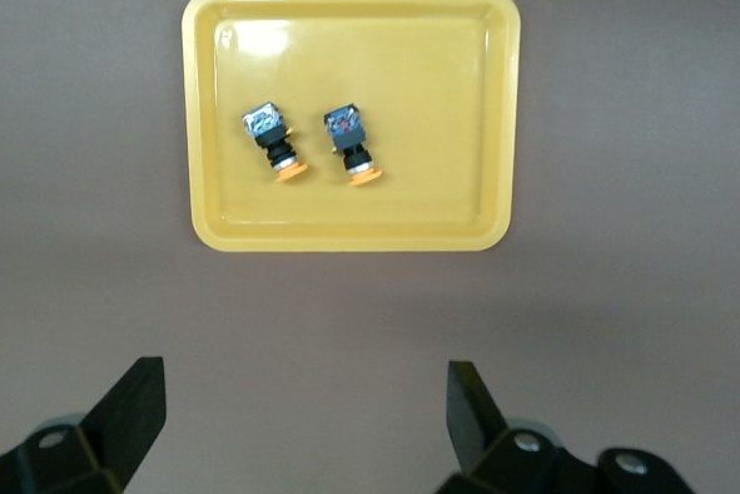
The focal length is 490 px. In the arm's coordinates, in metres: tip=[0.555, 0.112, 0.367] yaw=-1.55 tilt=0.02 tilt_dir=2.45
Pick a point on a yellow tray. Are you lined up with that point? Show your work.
Yellow tray: pixel (351, 238)
Going straight down, the gripper lands at: (334, 204)
Gap right in the picture ~ 0.018 m
Gap up in the picture ~ -0.032 m
Picture right, in the arm's axes = (cos(yaw), sin(yaw)) = (cos(-1.55), sin(-1.55)) = (0.021, -1.000)
Picture up, in the arm's axes = (-sin(yaw), cos(yaw)) = (1.000, 0.021)
Move = gap right * picture right + gap up * picture up = 0.018 * (0.021, -1.000) + (-0.032) * (1.000, 0.021) = (-0.032, -0.019) m
Goal = tip + move = (0.555, 0.112) + (-0.032, -0.019) = (0.523, 0.093) m
Length of the move = sqrt((-0.032)**2 + (-0.019)**2) = 0.037 m
Lined up (within 0.02 m)? 0.037 >= 0.02, so no
